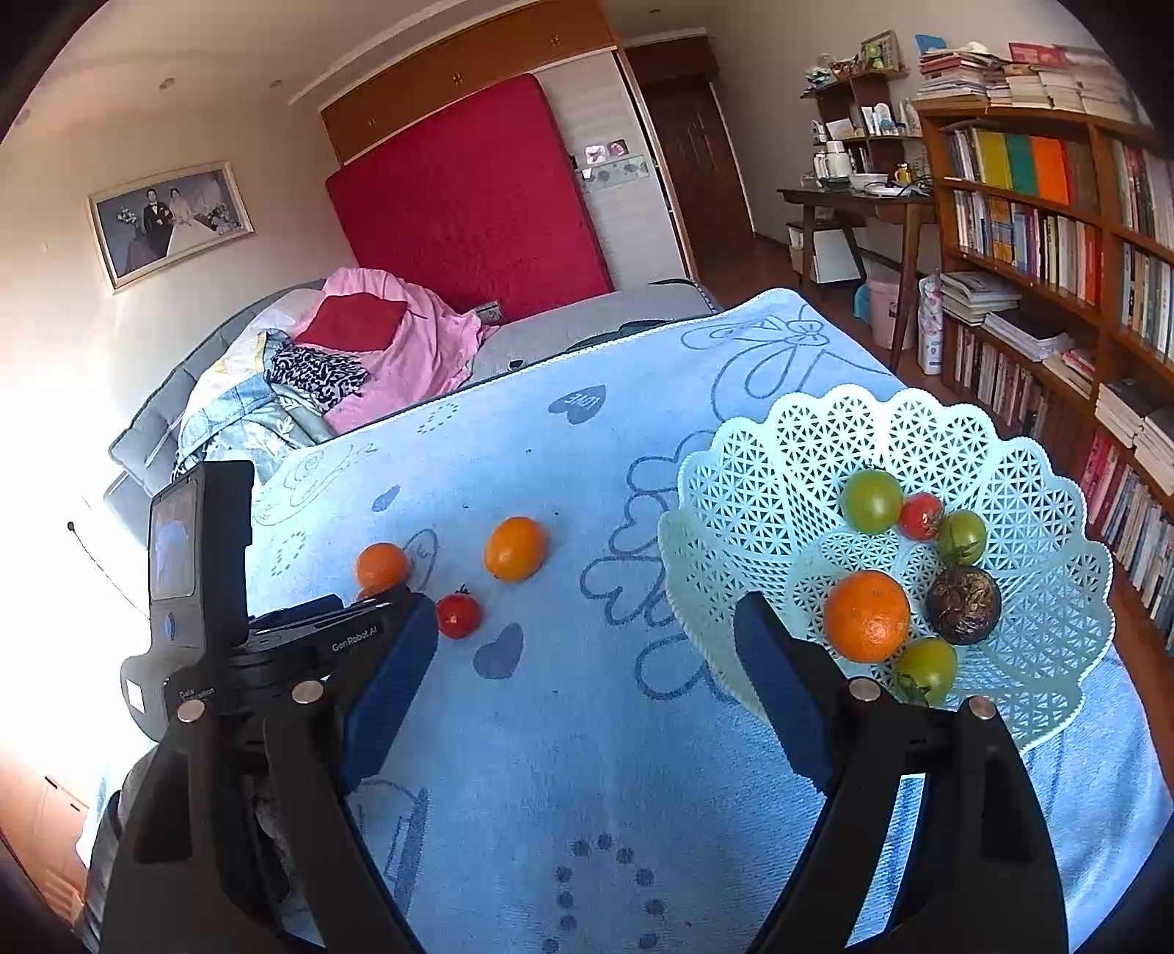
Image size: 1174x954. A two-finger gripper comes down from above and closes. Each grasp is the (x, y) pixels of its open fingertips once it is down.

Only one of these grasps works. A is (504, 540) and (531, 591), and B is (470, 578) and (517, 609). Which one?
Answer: A

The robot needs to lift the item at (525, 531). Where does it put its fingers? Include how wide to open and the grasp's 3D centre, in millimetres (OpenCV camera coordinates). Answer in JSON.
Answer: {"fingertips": [[473, 592], [562, 522]], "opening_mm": 74, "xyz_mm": [-41, 49, 286]}

